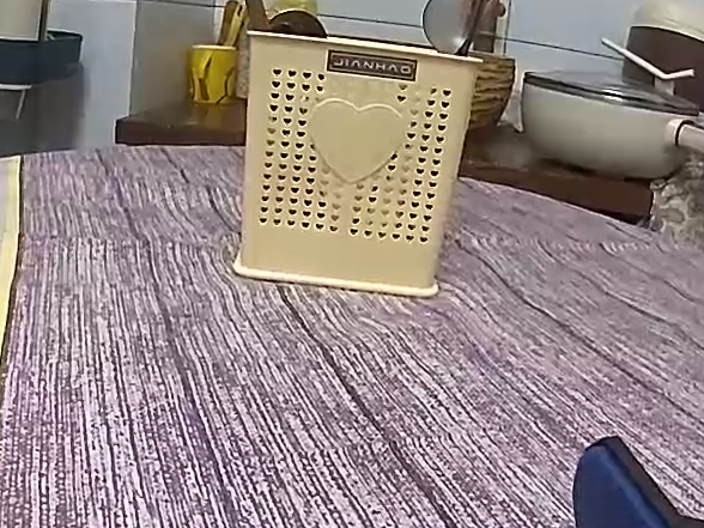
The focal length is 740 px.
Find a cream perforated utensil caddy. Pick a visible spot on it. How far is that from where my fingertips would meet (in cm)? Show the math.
Where the fingertips would meet: pixel (277, 431), depth ≈ 13.1 cm
Cream perforated utensil caddy: pixel (352, 135), depth ≈ 43.8 cm
Ahead = object depth − fingertip depth = 43.8 − 13.1 = 30.7 cm
Right of the fingertips ≈ 4.4 cm
Down from the fingertips ≈ -9.7 cm
Straight-line distance = √(ahead² + right² + down²) = √(30.7² + 4.4² + (-9.7)²) = 32.5 cm
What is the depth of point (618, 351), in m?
0.409
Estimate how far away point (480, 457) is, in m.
0.291
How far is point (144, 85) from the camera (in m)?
1.172
